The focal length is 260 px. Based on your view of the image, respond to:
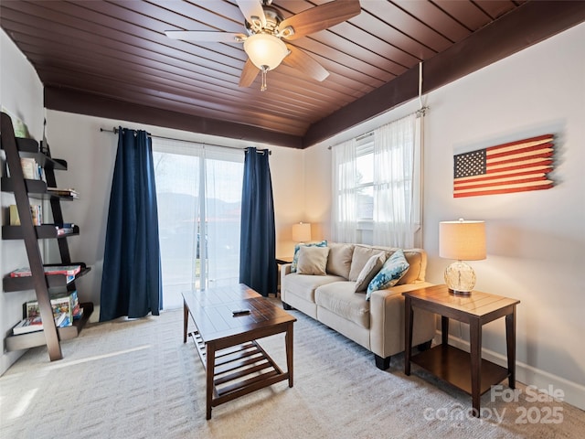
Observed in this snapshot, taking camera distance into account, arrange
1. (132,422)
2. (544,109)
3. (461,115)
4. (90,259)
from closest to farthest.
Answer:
(132,422)
(544,109)
(461,115)
(90,259)

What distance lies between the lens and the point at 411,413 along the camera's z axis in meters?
1.61

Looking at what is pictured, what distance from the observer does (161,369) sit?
81.7 inches

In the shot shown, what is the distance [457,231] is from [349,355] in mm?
1390

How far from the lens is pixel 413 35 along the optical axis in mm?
2129

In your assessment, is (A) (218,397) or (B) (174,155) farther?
(B) (174,155)

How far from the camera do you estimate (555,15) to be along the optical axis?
1730 mm

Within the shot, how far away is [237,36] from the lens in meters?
1.68

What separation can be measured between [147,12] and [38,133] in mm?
1968

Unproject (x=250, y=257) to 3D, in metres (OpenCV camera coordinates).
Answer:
(-0.63, 0.58, 3.90)

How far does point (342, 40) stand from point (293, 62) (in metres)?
0.56

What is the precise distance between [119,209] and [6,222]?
0.97 m

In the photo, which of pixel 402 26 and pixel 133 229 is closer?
pixel 402 26

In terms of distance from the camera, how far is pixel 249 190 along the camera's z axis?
3.95 metres

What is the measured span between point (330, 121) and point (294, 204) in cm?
147

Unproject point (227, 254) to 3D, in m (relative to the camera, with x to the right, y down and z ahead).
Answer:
(-0.98, 0.53, 3.83)

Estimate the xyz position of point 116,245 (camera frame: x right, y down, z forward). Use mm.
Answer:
(-2083, 308, 3035)

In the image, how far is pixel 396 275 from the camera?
218 centimetres

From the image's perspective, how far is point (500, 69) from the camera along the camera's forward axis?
2049mm

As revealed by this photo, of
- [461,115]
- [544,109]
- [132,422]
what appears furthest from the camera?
[461,115]

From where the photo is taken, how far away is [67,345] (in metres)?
2.46

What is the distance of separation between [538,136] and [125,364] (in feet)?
12.0

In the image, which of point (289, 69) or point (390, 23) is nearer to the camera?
point (390, 23)
